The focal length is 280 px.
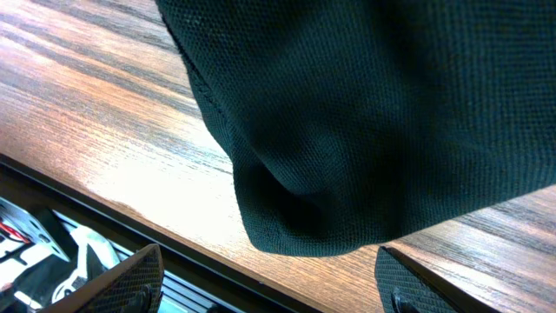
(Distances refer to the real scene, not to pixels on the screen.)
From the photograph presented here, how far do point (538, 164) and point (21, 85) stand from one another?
0.685ft

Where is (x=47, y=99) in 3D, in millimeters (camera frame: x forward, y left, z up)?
(141, 115, 28)

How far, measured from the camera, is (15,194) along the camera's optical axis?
0.647 feet

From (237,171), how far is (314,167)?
0.030m

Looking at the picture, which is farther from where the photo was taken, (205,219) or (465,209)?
(205,219)

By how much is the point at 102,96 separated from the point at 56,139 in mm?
73

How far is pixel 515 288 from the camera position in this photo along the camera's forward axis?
0.091 meters

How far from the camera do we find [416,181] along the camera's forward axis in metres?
0.077

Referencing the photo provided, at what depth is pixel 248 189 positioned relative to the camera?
0.097 meters

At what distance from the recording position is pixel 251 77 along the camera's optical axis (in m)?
0.067

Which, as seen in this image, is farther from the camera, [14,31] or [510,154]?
[14,31]

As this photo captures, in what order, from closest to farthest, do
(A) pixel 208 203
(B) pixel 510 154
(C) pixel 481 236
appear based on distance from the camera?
(B) pixel 510 154, (C) pixel 481 236, (A) pixel 208 203

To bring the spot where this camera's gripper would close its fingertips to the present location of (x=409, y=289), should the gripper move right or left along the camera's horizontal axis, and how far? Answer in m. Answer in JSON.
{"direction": "right", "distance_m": 0.036}

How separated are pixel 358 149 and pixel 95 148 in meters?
0.142

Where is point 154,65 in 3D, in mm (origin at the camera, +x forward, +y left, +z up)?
(97, 42, 31)

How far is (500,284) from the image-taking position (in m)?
0.093

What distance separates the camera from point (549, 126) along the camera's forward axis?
57 mm

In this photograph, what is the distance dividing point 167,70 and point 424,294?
0.100 metres

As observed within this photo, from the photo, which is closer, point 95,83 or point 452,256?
point 452,256

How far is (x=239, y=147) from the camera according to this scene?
0.303 feet

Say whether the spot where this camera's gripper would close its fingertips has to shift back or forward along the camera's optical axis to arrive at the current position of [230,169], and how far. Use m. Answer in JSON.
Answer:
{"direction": "forward", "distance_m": 0.020}

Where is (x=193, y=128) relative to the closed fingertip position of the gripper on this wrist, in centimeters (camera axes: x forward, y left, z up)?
(1.4, 3.1, 4.5)

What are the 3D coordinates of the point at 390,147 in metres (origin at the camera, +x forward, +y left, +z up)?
(0.075, -0.031, 0.002)

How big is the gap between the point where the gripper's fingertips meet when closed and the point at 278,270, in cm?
6.2

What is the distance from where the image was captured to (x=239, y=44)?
0.062 meters

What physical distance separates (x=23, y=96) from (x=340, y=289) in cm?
19.3

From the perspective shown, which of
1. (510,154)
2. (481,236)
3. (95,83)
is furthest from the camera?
(95,83)
